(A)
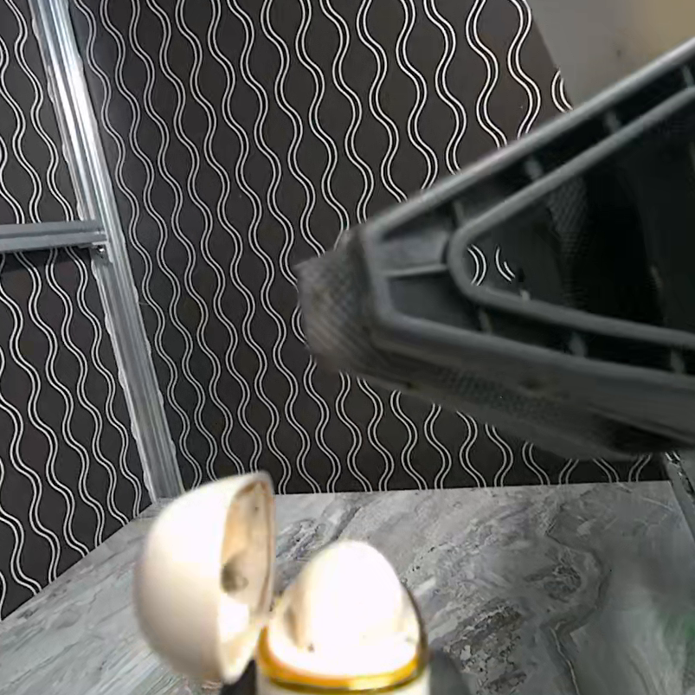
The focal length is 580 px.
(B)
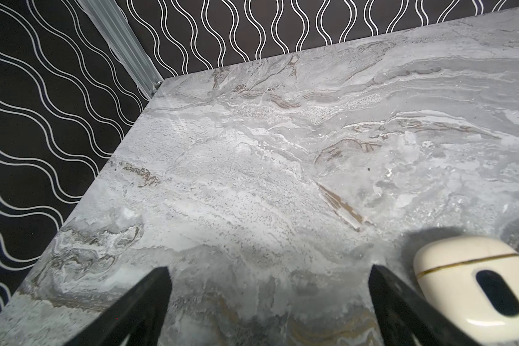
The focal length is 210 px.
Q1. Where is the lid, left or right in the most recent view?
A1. right

